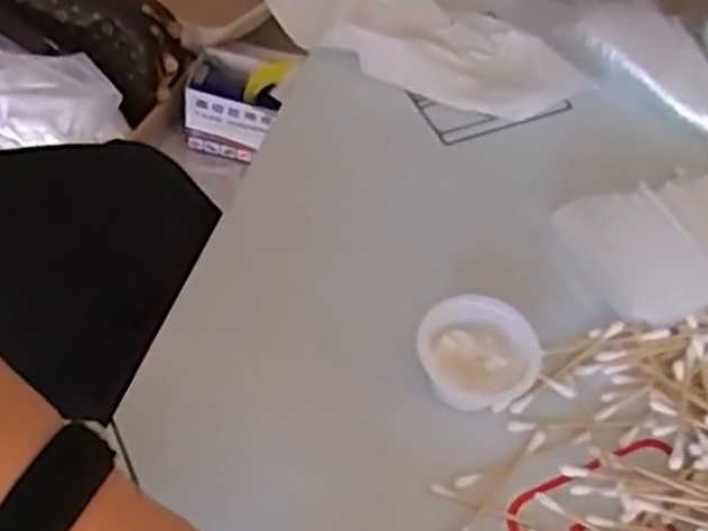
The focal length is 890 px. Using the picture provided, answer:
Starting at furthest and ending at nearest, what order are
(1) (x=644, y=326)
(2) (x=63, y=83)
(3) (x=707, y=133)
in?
(2) (x=63, y=83) > (3) (x=707, y=133) > (1) (x=644, y=326)

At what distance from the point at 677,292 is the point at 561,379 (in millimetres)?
75

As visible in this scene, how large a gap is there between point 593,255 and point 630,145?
0.294ft

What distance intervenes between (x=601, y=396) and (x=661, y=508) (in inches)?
2.30

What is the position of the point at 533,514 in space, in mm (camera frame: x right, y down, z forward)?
(77, 107, 386)

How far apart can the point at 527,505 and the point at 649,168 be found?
0.206m

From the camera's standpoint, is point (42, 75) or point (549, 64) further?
point (42, 75)

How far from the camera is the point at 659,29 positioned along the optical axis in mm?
546

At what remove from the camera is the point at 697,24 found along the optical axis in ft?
1.859

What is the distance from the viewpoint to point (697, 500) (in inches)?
15.13

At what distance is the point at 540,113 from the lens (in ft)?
1.713

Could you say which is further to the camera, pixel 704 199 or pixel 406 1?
pixel 406 1

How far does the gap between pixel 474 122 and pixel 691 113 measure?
5.03 inches

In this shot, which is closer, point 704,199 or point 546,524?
point 546,524

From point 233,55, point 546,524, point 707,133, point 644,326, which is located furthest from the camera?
point 233,55

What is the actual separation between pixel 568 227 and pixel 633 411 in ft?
0.327

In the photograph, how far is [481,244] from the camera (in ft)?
1.549

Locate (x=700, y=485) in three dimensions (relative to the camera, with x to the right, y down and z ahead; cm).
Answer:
(14.9, 9.5, 39.2)

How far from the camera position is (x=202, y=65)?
1.020m

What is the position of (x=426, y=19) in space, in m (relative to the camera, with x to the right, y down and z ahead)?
(0.043, -0.147, 0.535)

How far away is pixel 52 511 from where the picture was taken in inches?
10.84

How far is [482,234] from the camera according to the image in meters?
0.475

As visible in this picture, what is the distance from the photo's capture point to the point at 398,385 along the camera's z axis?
0.461m
